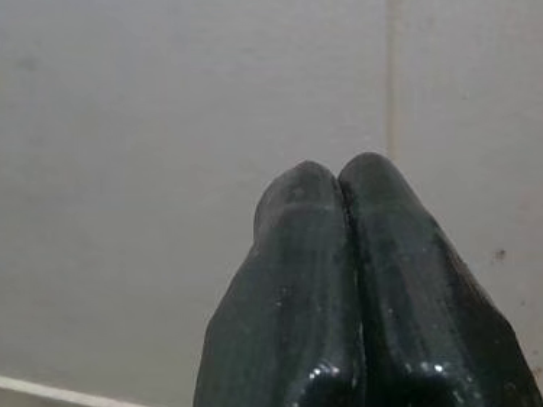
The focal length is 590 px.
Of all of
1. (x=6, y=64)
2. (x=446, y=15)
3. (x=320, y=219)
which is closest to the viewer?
(x=320, y=219)

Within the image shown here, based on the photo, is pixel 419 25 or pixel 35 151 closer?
pixel 419 25

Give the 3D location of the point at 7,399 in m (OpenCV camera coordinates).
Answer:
(-0.459, 0.338, 1.069)

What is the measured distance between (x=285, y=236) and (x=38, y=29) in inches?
30.28

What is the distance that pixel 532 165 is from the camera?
0.65 meters

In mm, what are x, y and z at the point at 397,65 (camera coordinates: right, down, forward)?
(139, -152, 635)

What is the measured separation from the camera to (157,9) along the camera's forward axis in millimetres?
677

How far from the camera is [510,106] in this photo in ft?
2.05

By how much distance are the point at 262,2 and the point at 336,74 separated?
0.380 ft

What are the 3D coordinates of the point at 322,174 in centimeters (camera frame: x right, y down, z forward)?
(0.7, -0.4, 8.6)

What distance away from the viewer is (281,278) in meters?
0.06

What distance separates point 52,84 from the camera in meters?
0.77

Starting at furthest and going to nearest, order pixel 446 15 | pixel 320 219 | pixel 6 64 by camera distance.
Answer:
pixel 6 64, pixel 446 15, pixel 320 219

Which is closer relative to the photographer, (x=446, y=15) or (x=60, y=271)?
(x=446, y=15)

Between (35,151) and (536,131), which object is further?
(35,151)

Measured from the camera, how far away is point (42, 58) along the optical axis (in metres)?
0.76

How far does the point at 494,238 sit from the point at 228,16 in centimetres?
40.8

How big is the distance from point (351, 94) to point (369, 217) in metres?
0.61

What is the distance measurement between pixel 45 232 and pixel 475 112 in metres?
0.62

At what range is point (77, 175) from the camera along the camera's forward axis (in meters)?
0.82

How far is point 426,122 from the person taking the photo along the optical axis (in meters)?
0.66

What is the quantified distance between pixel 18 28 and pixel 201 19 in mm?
261

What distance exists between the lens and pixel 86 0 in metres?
0.70
